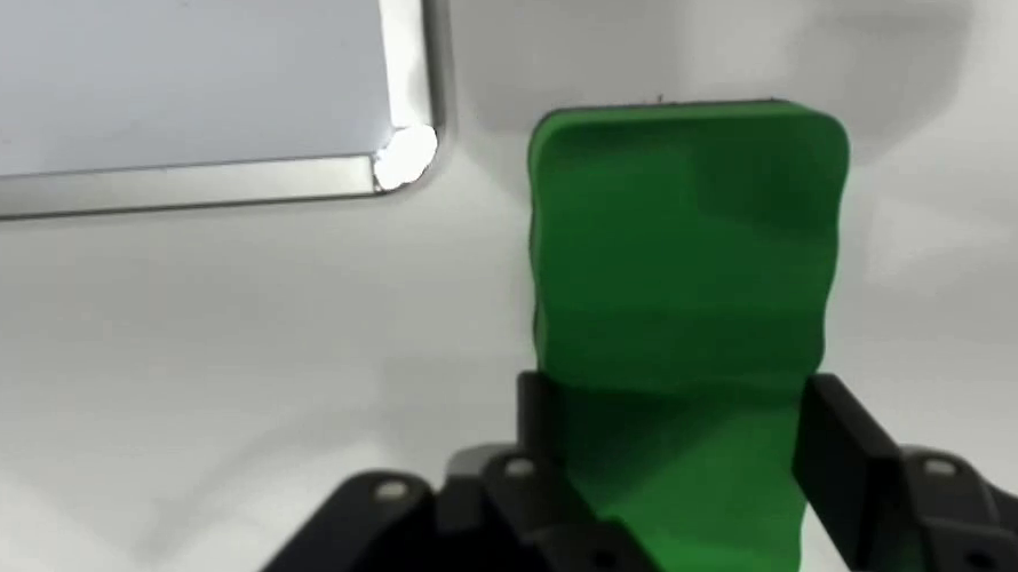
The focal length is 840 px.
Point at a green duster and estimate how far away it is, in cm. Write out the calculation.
Location: (686, 249)
Edges: (537, 353), (824, 349)
Size in pixels = √((824 - 537)² + (353 - 349)²) = 287 px
Actual size ≈ 5.6 cm
Distance from the camera = focal length · actual size / size in pixels = 840 · 5.6 / 287 = 16.4 cm
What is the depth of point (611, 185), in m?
0.15
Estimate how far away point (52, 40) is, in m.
0.23
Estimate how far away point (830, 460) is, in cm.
14.7
